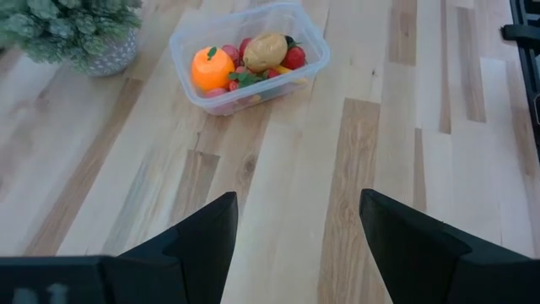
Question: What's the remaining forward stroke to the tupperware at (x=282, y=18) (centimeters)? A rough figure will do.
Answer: approx. 33 cm

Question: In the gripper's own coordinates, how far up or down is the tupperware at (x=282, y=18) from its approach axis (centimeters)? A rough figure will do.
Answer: up 11 cm

